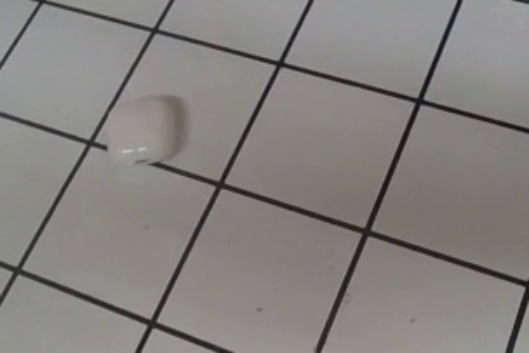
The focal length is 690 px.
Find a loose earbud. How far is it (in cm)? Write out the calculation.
Position in the image: (141, 133)
Opposite edges: (107, 130), (187, 130)
Apparent size = 187 - 107 = 80 px
True size: about 5.4 cm
Distance from the camera = focal length * true size / apparent size = 690 * 5.4 / 80 = 46.6 cm
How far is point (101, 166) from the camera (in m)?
0.46
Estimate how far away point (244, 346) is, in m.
0.40
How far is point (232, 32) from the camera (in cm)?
49.0
